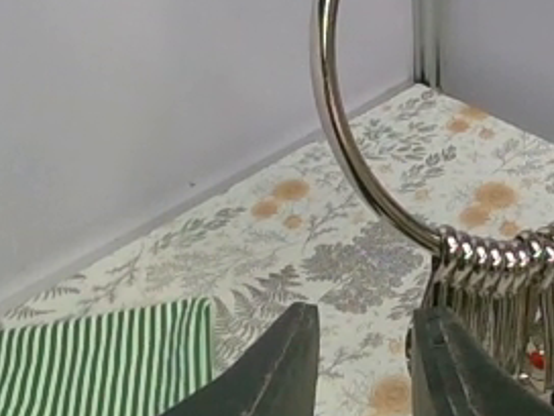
Operator: Please determine whether point 208,105 is closer to the camera than the striped cloth at pixel 31,382. (Y/N)
Robot: N
Operator: Checking: how far is point 33,219 from my camera right now? Roughly is fine. Say it as you would aloud.
Robot: seven hundred ninety-eight millimetres
Operator: Depth to point 153,290, please. Roughly is fine. Say it as you would aloud.
Robot: seven hundred seventy-six millimetres
Operator: From the camera's point of view, which is nearer: point 463,7 or point 208,370?
Robot: point 208,370
Operator: Of the two, point 473,137 and point 29,394, which is closest to the camera?
Robot: point 29,394
Operator: Length of the straight line joining the striped cloth at pixel 31,382 and point 208,370? Roughly is fine. Say it as you would aloud.
Robot: one hundred forty-nine millimetres
